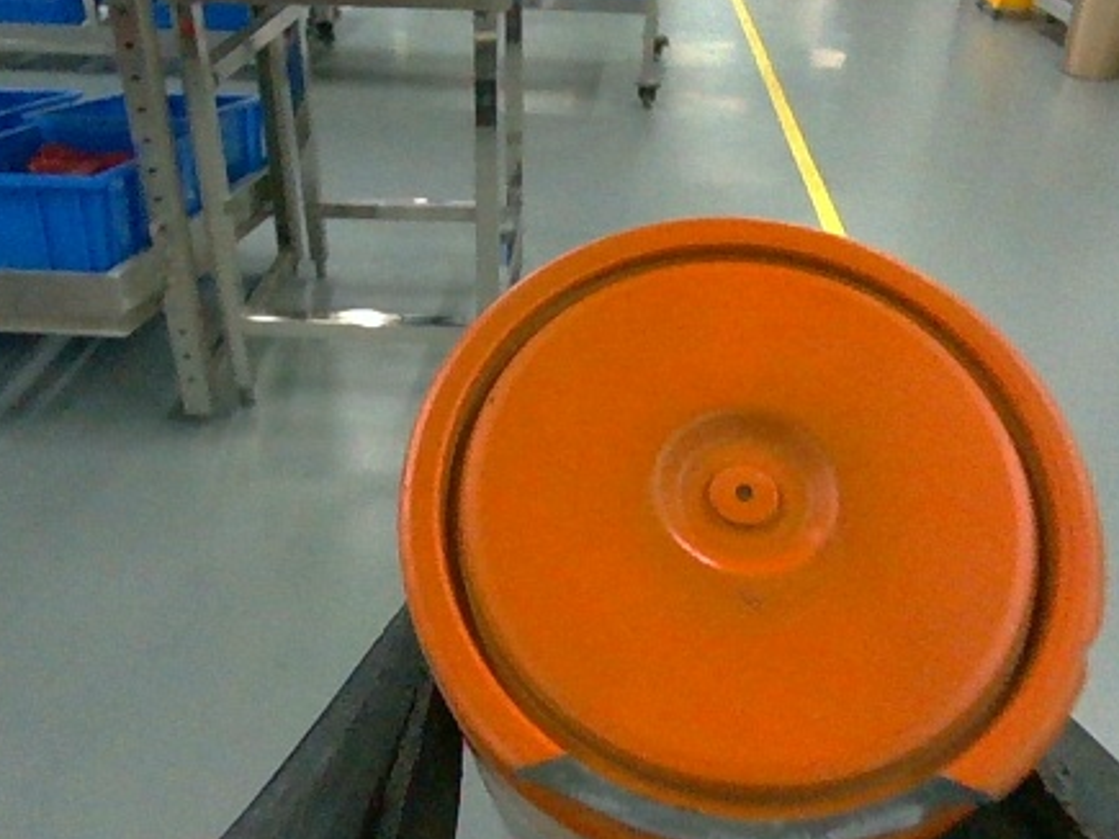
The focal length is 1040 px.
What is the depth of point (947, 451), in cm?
6.5
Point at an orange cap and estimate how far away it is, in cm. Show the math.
Location: (752, 554)
Edges: (402, 522), (1097, 522)
Apparent size = 1097 - 402 = 695 px
Actual size: about 4.5 cm
Depth = focal length * actual size / apparent size = 1040 * 4.5 / 695 = 6.7 cm
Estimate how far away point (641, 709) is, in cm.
6.1
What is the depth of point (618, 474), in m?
0.065
